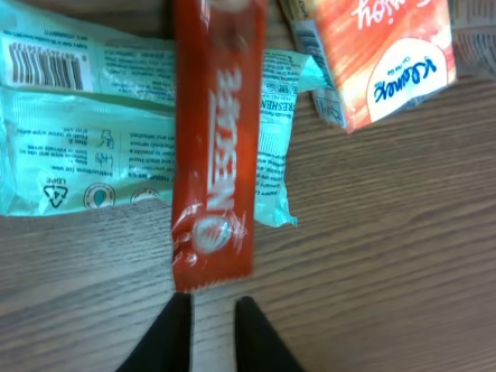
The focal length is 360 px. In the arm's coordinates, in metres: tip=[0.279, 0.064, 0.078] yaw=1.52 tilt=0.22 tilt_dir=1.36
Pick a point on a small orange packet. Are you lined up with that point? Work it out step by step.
Small orange packet: at (220, 6)
Going straight down, the gripper lands at: (195, 244)
Gap right in the picture ≈ 0.011 m
Gap up in the picture ≈ 0.072 m
Picture right, in the arm's axes = (cos(yaw), sin(yaw)) = (cos(1.52), sin(1.52)) = (0.051, 0.999)
Picture up, in the arm's axes = (-sin(yaw), cos(yaw)) = (-0.999, 0.051)
Move = gap right × picture right + gap up × picture up = 0.011 × (0.051, 0.999) + 0.072 × (-0.999, 0.051) = (-0.071, 0.015) m
Target = tip + move = (0.279, 0.064) + (-0.071, 0.015) = (0.208, 0.079) m
Distance to move = √((-0.071)² + 0.015²) = 0.073 m
Lined up (within 0.02 m)? 0.073 ≥ 0.02, so no
